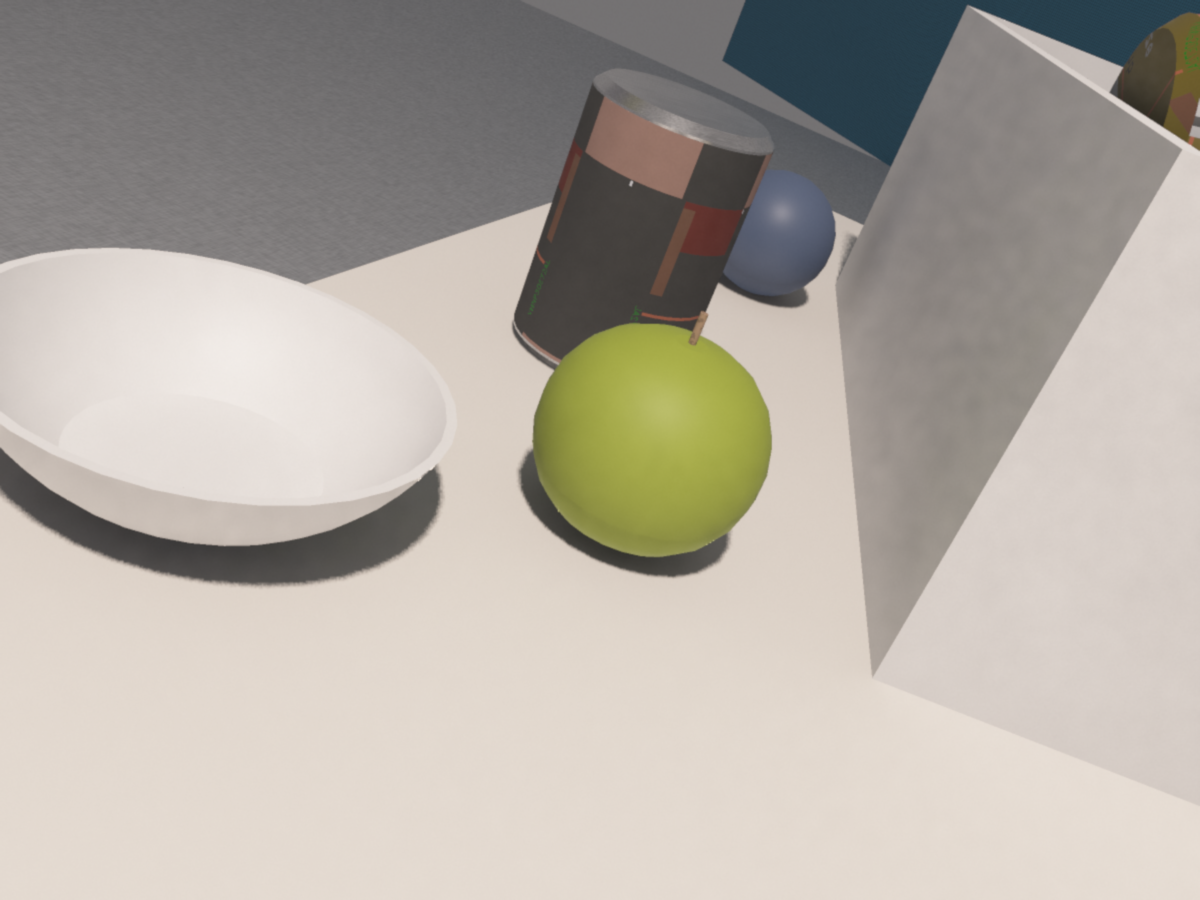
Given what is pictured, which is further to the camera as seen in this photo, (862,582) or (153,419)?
(862,582)

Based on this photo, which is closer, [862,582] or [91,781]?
[91,781]

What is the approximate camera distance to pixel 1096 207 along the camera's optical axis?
0.323 m

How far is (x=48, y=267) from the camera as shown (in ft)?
1.079

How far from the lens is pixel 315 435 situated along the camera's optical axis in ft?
1.163

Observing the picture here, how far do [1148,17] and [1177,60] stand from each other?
13.562 feet

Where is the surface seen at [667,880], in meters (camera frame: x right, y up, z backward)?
(0.015, -0.095, -0.260)

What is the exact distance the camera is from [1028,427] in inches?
12.43

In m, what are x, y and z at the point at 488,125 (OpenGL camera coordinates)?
(-0.305, 0.888, -3.220)

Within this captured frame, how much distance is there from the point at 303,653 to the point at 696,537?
0.397ft

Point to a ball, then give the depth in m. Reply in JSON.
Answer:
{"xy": [782, 236], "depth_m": 0.602}

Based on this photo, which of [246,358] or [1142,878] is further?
[246,358]

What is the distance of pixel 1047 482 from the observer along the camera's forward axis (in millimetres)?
322

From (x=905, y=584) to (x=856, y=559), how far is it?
0.059 meters

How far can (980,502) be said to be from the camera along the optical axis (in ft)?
1.073

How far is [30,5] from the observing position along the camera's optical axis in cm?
273.7

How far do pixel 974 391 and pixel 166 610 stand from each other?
0.243 metres

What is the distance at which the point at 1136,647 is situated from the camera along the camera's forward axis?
1.112ft
